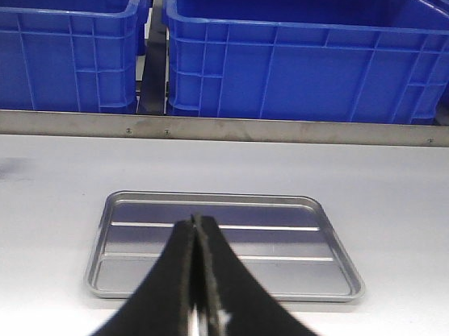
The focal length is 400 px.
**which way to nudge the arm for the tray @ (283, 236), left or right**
right

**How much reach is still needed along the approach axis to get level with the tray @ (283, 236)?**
247 mm

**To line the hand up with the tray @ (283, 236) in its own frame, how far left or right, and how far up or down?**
right 91 mm / down 162 mm

